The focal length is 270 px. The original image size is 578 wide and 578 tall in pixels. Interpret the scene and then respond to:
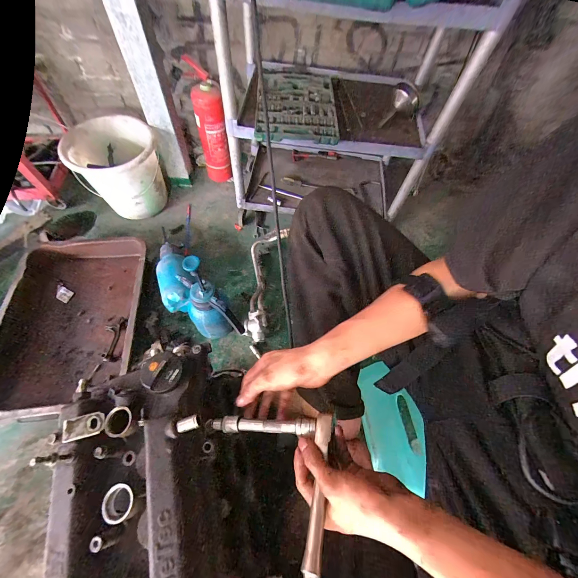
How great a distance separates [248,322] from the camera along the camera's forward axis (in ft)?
3.30

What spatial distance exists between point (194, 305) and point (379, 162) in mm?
1378

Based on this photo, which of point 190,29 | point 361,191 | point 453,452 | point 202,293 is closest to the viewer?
point 453,452

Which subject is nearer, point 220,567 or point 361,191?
point 220,567

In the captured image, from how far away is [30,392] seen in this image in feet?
2.80

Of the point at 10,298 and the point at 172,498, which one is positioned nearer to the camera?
the point at 172,498

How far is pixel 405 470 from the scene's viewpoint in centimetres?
60.6

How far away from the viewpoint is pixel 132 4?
771 millimetres

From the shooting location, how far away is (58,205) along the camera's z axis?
1.27 m

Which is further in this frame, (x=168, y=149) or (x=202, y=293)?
(x=168, y=149)

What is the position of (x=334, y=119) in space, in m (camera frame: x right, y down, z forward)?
(0.166, -0.611, 0.976)

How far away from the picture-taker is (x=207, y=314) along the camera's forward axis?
848 mm

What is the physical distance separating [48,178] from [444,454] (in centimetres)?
168.3

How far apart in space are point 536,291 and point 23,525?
125.5 centimetres

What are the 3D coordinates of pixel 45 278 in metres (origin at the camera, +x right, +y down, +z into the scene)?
(-0.947, -0.041, 1.048)

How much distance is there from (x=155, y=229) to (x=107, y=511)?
49.06 inches

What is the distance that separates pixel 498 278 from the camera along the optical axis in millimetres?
301

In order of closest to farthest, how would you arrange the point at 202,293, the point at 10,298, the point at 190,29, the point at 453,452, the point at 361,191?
the point at 453,452, the point at 202,293, the point at 10,298, the point at 190,29, the point at 361,191

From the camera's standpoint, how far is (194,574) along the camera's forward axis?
0.29 metres

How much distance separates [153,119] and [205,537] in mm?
1318

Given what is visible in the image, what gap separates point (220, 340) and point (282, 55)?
1339 millimetres

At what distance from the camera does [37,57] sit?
105.3cm

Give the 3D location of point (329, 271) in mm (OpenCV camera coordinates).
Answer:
(68, -30, 451)
